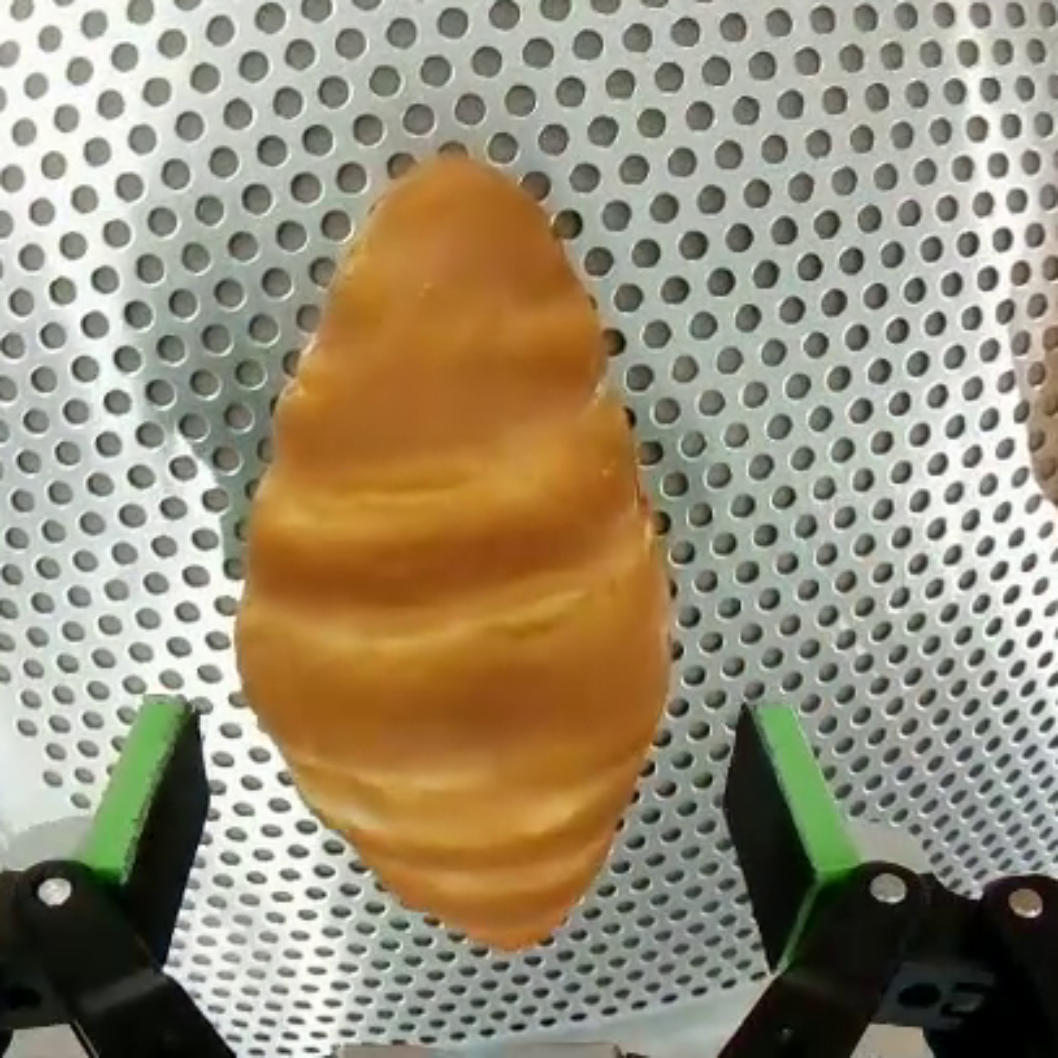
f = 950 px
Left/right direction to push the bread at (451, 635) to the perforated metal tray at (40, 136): left.
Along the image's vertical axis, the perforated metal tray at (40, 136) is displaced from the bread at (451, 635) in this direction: up.
